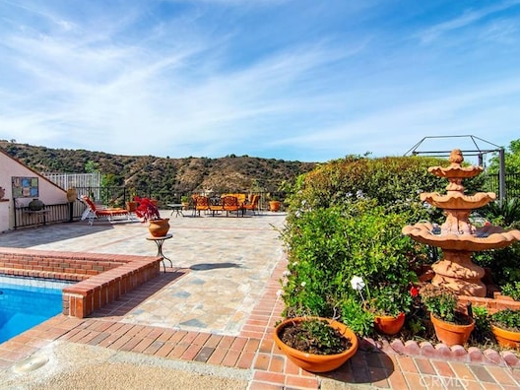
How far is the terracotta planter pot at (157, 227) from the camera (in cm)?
462.9
